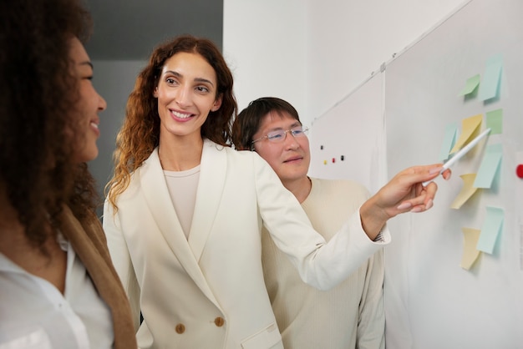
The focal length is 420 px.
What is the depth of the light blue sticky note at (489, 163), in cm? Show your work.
Opposite edges: (497, 143), (481, 188)
Actual span ≈ 9.9 cm
Span in pixels = √((497 - 481)² + (188 - 143)²) = 48 px
Distance = focal length · actual span / span in pixels = 420 · 9.9 / 48 = 86.6 cm
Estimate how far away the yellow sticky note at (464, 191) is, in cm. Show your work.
Opposite edges: (469, 173), (458, 209)
Actual span ≈ 8.5 cm
Span in pixels = √((469 - 458)² + (209 - 173)²) = 38 px
Distance = focal length · actual span / span in pixels = 420 · 8.5 / 38 = 93.9 cm
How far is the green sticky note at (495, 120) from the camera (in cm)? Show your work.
Opposite edges: (494, 109), (494, 134)
Actual span ≈ 5.0 cm
Span in pixels = 134 - 109 = 25 px
Distance = focal length · actual span / span in pixels = 420 · 5.0 / 25 = 84.0 cm
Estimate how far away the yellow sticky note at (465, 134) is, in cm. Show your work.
Opposite edges: (476, 114), (451, 153)
Actual span ≈ 10.5 cm
Span in pixels = √((476 - 451)² + (153 - 114)²) = 46 px
Distance = focal length · actual span / span in pixels = 420 · 10.5 / 46 = 95.9 cm
